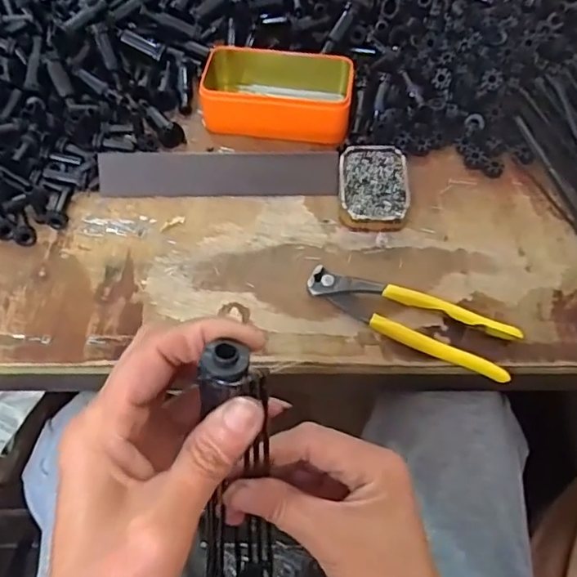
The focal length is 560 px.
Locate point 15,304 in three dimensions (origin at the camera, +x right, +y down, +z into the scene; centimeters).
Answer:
(-22.1, 1.3, 45.5)

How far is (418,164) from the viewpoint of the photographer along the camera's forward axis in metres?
0.537

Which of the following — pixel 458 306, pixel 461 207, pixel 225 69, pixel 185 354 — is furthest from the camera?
pixel 225 69

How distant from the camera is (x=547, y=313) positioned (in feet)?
1.479

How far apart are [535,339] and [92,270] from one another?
362 mm

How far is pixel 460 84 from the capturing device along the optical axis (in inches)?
21.38

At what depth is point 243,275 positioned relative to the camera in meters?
0.474

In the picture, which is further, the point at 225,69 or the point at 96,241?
the point at 225,69

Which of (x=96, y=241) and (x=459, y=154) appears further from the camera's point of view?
(x=459, y=154)

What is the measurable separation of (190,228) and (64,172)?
0.434 feet

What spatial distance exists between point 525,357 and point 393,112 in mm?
258

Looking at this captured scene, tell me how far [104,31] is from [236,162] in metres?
0.197

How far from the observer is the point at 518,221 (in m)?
0.501

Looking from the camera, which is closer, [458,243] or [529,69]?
[458,243]

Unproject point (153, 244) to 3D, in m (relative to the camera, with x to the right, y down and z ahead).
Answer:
(-0.117, -0.038, 0.488)

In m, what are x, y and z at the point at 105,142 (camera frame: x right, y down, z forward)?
(-0.176, -0.140, 0.542)

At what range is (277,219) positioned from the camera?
0.506m

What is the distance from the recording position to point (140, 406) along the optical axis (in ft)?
0.725

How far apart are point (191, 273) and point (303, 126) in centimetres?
18.3

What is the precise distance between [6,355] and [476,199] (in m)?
0.419

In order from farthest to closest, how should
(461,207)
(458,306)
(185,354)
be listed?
(461,207)
(458,306)
(185,354)

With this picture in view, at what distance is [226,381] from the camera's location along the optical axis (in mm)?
217

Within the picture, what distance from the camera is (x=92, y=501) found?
0.686 ft
